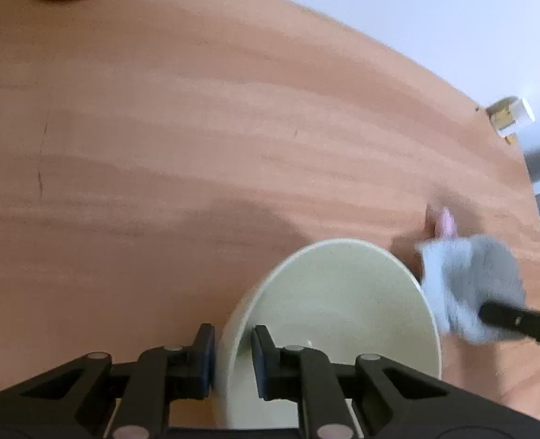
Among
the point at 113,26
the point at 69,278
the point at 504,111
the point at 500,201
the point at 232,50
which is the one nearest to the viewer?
the point at 69,278

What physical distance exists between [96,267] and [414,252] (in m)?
0.236

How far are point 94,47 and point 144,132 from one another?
0.077 meters

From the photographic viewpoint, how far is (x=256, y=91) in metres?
0.241

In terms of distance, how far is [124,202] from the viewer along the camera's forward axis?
6.84 inches

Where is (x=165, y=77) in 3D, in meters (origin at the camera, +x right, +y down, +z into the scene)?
(-0.066, -0.095, 0.210)

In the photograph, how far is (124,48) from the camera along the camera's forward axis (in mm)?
202

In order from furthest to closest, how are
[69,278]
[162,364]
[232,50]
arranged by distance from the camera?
[232,50], [69,278], [162,364]

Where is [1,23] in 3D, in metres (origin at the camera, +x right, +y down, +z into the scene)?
(-0.182, -0.145, 0.162)

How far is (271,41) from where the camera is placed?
268mm

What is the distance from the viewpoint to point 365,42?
0.342 m

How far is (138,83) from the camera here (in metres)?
0.199

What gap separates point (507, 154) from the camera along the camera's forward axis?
46.4cm

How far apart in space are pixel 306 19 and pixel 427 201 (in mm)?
209

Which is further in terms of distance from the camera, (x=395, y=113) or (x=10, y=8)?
(x=395, y=113)

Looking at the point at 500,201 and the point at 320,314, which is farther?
the point at 500,201

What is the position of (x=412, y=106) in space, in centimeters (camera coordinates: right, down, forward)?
(15.5, -12.2, 34.2)

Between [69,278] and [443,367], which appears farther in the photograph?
[443,367]

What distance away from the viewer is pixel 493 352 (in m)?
0.301

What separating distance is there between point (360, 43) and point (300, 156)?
191 millimetres

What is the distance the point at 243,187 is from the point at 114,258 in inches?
3.45

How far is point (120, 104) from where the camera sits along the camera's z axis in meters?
0.189

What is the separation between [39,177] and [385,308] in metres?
0.196
